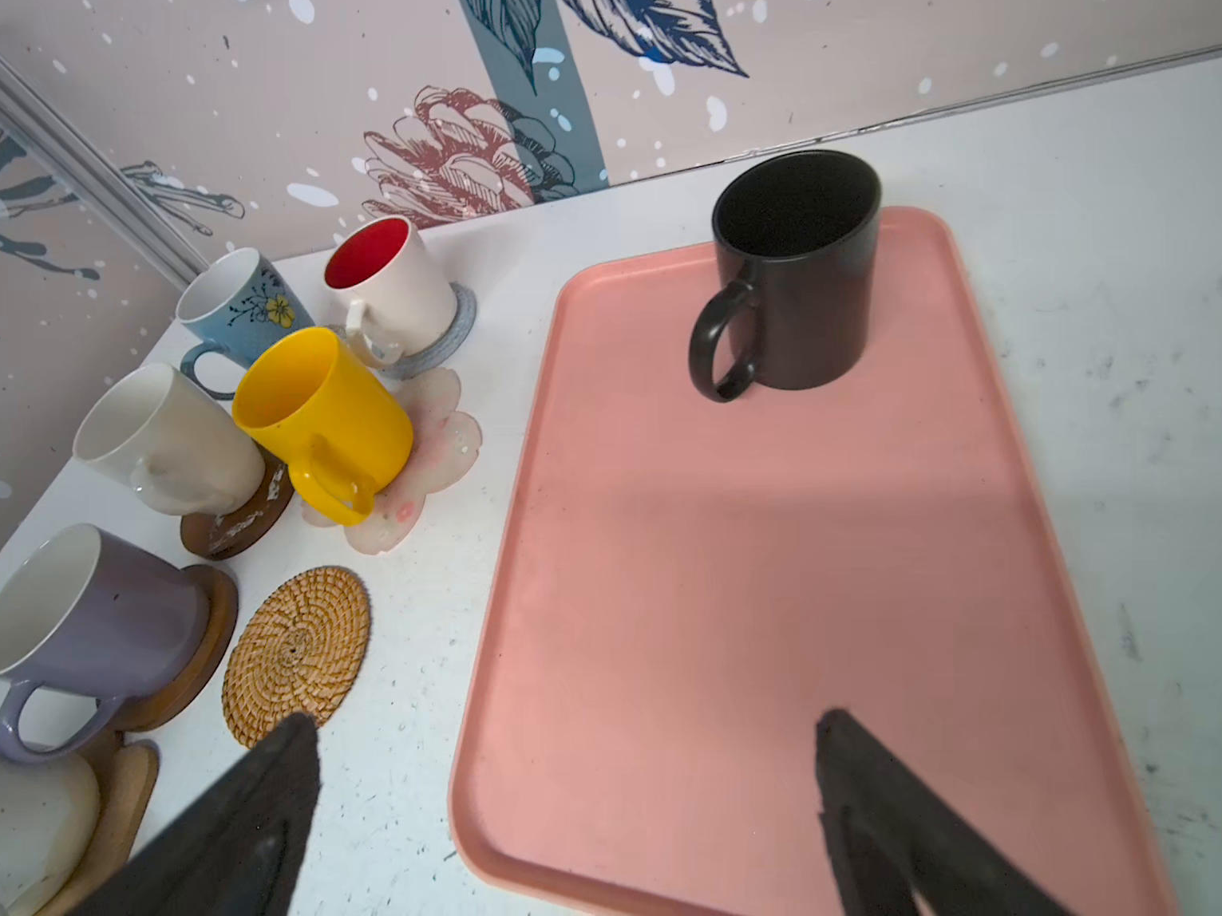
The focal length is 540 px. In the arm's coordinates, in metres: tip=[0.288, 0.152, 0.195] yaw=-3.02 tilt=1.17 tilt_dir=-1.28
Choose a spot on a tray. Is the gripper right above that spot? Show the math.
Tray: at (758, 579)
Where the gripper would land: (717, 824)
Offset right in the image ≈ 0.038 m
Offset up in the image ≈ 0.095 m
Image right, in the arm's axes = (cos(yaw), sin(yaw)) = (cos(-3.02), sin(-3.02)) = (-0.993, -0.121)
Image up, in the arm's axes = (-sin(yaw), cos(yaw)) = (0.121, -0.993)
Move = offset right * image right + offset up * image up = 0.038 * (-0.993, -0.121) + 0.095 * (0.121, -0.993) = (-0.026, -0.099) m
Goal = tip + move = (0.288, 0.152) + (-0.026, -0.099) = (0.262, 0.053) m
Distance to move = sqrt((-0.026)^2 + (-0.099)^2) = 0.102 m
Lined up (within 0.02 m)? 0.102 >= 0.02, so no
